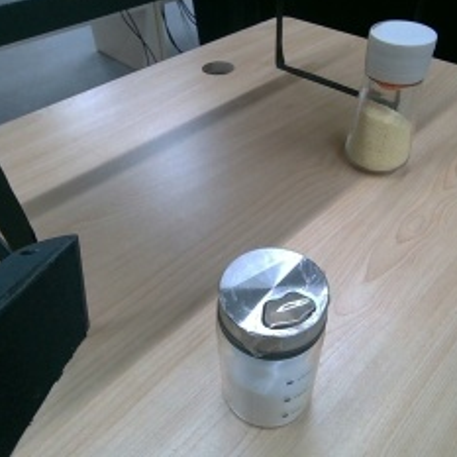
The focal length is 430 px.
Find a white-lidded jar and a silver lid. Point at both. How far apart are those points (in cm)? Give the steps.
White-lidded jar: at (401, 40), depth ≈ 46.4 cm
Silver lid: at (273, 285), depth ≈ 26.7 cm
Offset in the image plane ≈ 28.4 cm
Depth offset = 46.4 - 26.7 = 19.7 cm
Total distance = √(offset in the image plane² + depth offset²) = √(28.4² + 19.7²) = 34.6 cm
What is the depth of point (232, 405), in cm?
32.0
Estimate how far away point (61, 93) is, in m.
2.160
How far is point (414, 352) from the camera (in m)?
0.373
